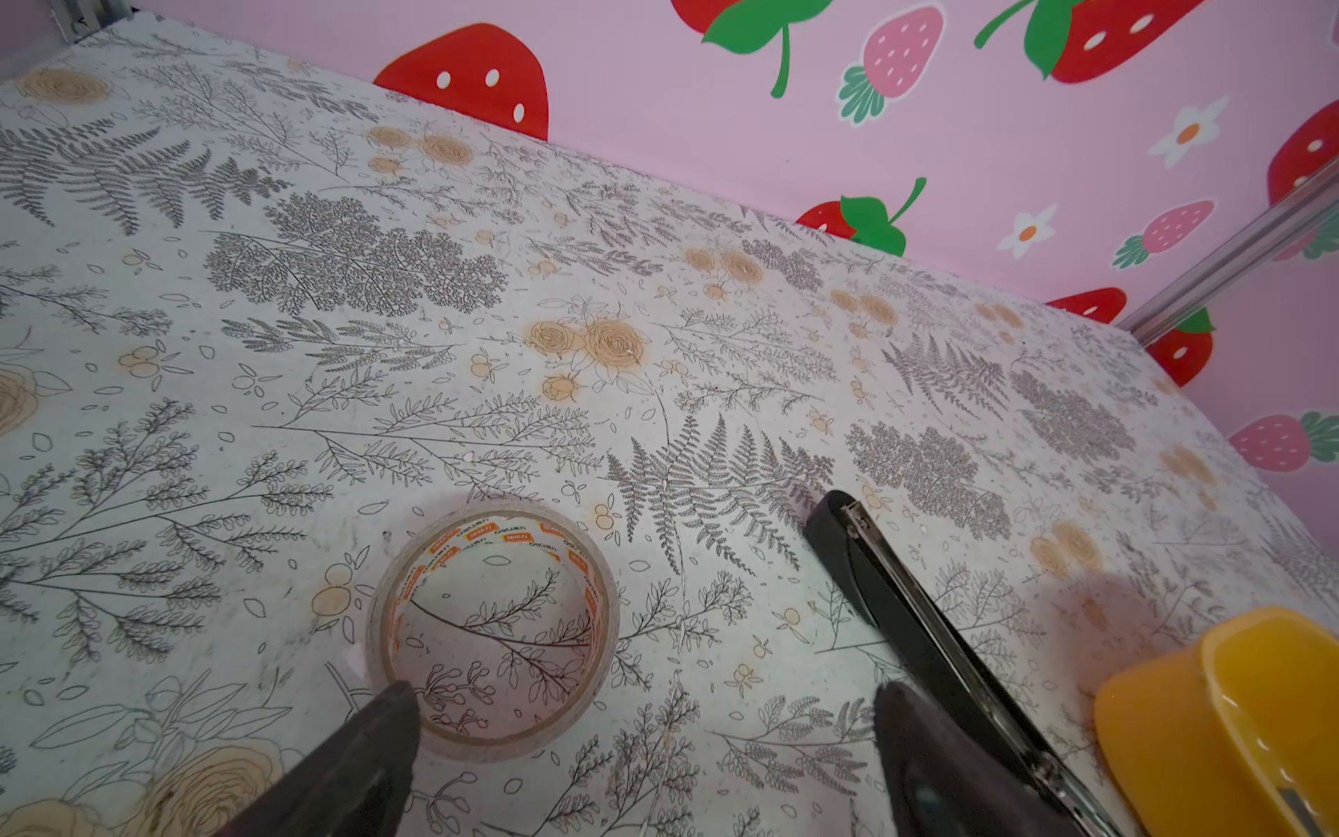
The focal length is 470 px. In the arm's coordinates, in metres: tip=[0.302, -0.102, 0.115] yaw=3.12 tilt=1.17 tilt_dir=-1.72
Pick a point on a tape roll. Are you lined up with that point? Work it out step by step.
Tape roll: pixel (495, 608)
Where the gripper would land if lowered straight down: (560, 774)
Gap right in the image ≈ -0.034 m
Gap up in the image ≈ 0.054 m
Image right, in the arm's axes = (cos(yaw), sin(yaw)) = (cos(3.12), sin(3.12)) = (-1.000, 0.022)
Image up, in the arm's axes = (-sin(yaw), cos(yaw)) = (-0.022, -1.000)
Move = gap right · image right + gap up · image up = -0.034 · (-1.000, 0.022) + 0.054 · (-0.022, -1.000) = (0.033, -0.055) m
Target = tip + move = (0.302, -0.102) + (0.033, -0.055) = (0.335, -0.157) m
Distance to move = √(0.033² + (-0.055)²) = 0.064 m
Lined up (within 0.02 m)? 0.064 ≥ 0.02, so no
